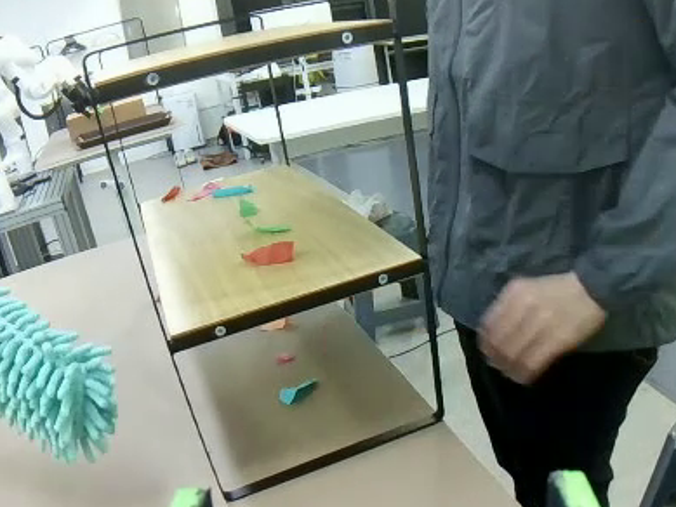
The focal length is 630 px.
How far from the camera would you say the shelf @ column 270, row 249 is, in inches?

roughly 21.2 inches

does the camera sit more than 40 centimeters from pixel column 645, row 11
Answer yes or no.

yes

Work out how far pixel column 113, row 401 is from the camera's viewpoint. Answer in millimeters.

roughly 450 millimeters

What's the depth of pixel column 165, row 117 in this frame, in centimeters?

roughly 245.5 centimeters

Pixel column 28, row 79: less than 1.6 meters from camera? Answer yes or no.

no

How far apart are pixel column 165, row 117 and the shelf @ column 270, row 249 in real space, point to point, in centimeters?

roughly 209.6 centimeters

